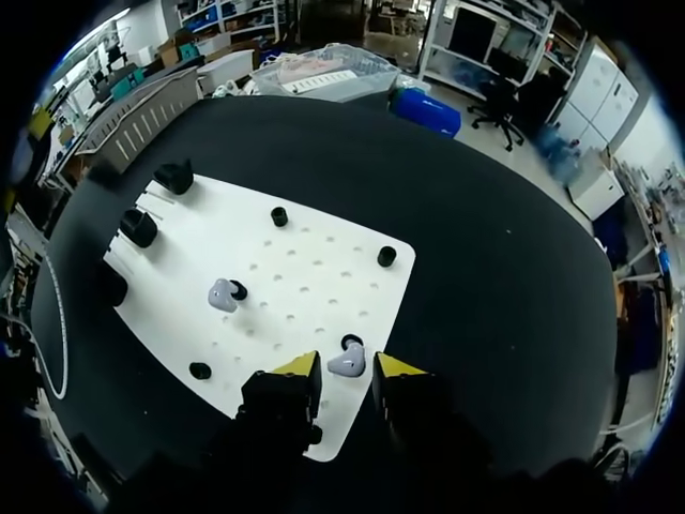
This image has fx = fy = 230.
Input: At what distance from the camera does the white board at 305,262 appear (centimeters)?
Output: It's 14.9 cm away.
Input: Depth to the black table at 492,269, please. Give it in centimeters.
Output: It's about 16.2 cm away.
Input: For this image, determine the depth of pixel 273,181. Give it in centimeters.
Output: Maybe 18.6 cm.
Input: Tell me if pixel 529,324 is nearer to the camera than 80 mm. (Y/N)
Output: N
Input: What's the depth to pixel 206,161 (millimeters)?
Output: Roughly 199 mm from the viewpoint.
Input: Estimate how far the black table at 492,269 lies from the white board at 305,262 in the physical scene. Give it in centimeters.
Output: Estimated: 15.1 cm.
